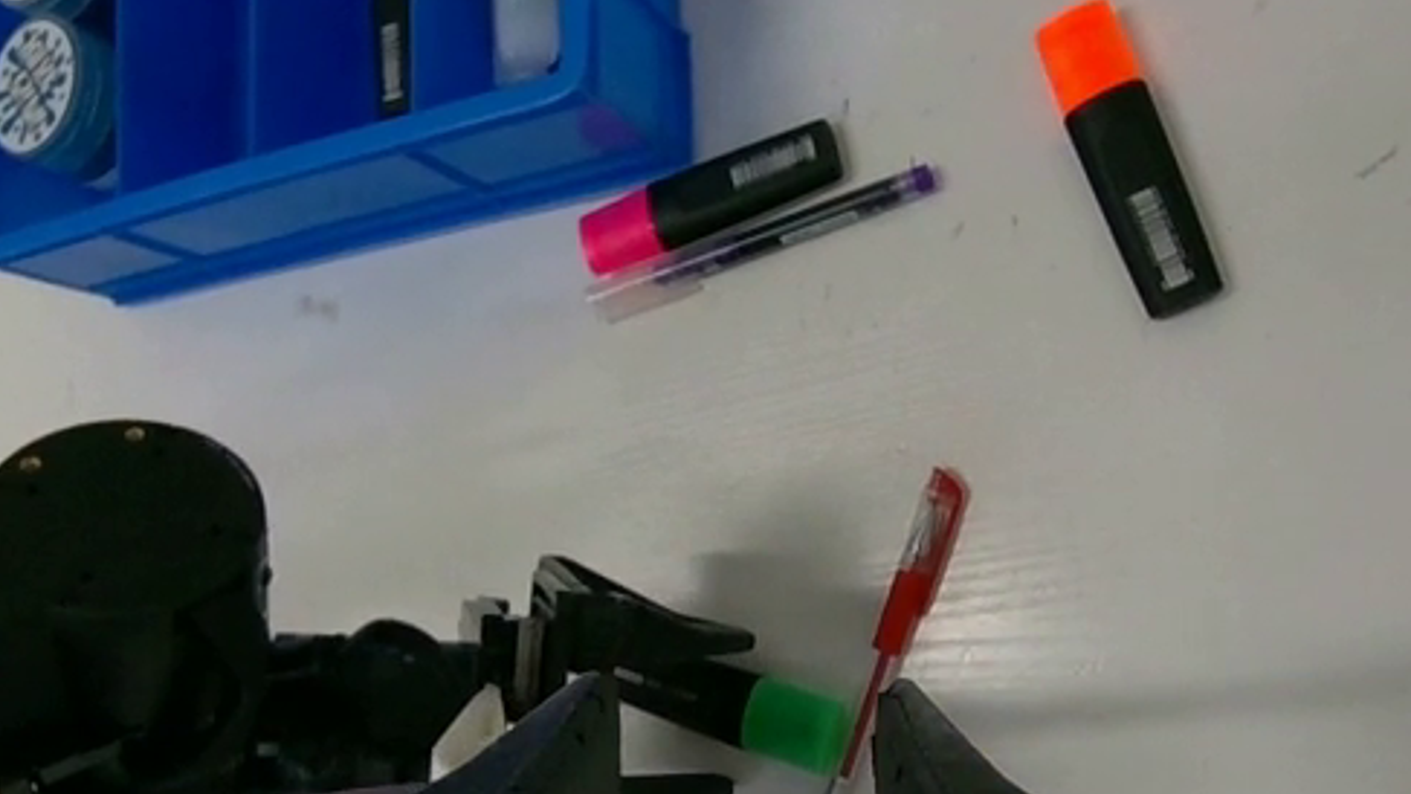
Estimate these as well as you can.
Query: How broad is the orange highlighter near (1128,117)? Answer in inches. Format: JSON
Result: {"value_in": 1.0}
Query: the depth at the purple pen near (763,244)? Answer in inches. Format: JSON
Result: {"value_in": 16.5}
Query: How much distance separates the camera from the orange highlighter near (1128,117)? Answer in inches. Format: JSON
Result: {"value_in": 14.1}
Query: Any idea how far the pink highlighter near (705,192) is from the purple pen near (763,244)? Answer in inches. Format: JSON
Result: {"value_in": 1.1}
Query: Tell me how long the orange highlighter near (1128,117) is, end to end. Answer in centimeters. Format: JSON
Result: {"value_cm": 10.6}
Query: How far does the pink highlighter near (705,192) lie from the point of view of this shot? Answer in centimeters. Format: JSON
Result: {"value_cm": 41.9}
